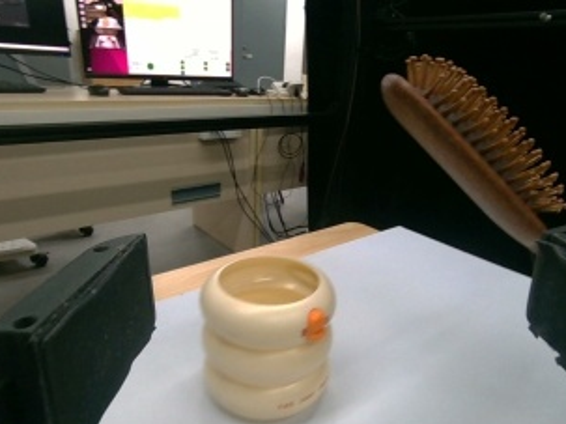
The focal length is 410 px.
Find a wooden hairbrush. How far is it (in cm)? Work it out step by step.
Pixel: (456, 120)
Edge pixels: (408, 69), (545, 212)
Size in the image = √((545 - 408)² + (212 - 69)²) = 198 px
Physical size ≈ 11.0 cm
Depth = focal length · physical size / size in the image = 410 · 11.0 / 198 = 22.8 cm
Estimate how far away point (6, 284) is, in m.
1.593
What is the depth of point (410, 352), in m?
0.391
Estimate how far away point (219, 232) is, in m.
2.056
